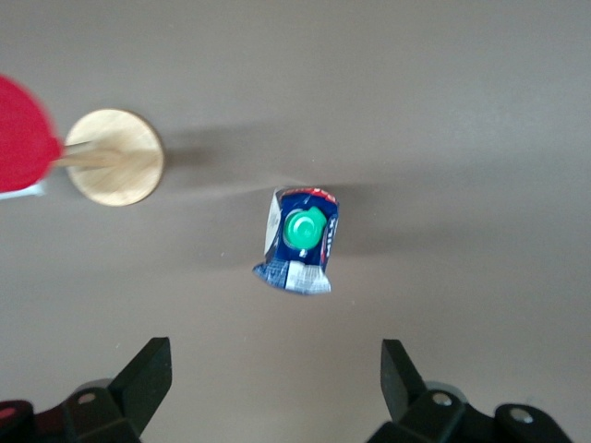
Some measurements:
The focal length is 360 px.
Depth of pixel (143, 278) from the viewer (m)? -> 0.490m
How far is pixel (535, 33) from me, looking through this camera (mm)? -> 441mm
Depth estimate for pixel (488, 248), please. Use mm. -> 488mm
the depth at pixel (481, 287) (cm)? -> 49.7cm
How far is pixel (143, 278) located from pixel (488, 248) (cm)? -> 47.6cm
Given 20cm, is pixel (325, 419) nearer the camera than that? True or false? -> false
